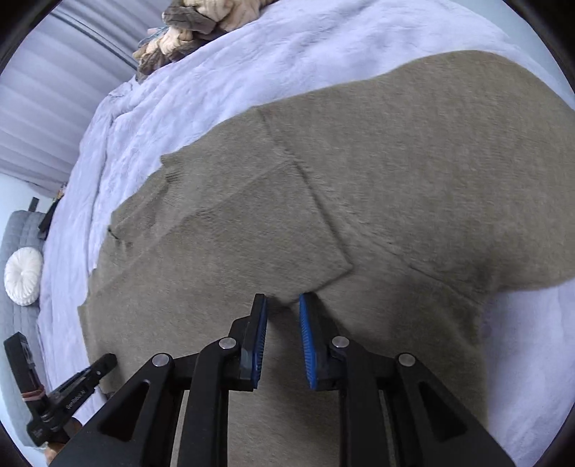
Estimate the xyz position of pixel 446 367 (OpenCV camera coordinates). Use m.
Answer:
(0.079, 0.058, 0.073)

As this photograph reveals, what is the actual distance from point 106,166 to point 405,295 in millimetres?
550

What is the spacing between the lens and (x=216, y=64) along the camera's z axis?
0.599ft

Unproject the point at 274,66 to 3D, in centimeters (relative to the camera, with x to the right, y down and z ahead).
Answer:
(-0.8, -16.0, 14.8)

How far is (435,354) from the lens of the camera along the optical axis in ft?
0.253

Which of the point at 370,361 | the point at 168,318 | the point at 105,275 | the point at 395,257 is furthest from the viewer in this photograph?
the point at 105,275

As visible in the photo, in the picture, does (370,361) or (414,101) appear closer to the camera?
(370,361)

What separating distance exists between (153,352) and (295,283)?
0.433 ft

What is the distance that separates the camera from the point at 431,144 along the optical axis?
0.089 m

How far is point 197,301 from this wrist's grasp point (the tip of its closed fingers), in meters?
0.055

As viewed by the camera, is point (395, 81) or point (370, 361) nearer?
point (370, 361)

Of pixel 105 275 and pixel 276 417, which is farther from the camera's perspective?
pixel 105 275

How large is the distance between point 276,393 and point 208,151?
17.2 centimetres

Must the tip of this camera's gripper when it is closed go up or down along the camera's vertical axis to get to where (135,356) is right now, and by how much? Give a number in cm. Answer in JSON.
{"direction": "down", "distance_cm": 6.4}

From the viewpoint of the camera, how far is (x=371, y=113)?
10.7 centimetres

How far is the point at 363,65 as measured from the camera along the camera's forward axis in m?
0.114

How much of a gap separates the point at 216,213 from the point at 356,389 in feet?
0.400

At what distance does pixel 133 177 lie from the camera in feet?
0.711

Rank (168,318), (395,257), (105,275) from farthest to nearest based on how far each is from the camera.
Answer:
(105,275)
(168,318)
(395,257)

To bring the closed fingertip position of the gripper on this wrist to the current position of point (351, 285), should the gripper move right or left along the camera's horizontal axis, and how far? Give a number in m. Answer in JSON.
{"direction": "right", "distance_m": 0.031}

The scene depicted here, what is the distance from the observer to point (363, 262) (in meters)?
0.100

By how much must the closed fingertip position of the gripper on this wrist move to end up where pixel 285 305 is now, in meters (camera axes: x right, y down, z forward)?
(0.000, -0.007, -0.019)

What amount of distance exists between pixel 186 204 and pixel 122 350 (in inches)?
6.39

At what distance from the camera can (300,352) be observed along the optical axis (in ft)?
0.345

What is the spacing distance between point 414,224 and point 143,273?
7.63 inches

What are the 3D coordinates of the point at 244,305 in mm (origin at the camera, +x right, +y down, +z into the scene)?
(-21, 32, 118)

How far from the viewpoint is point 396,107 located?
10.0cm
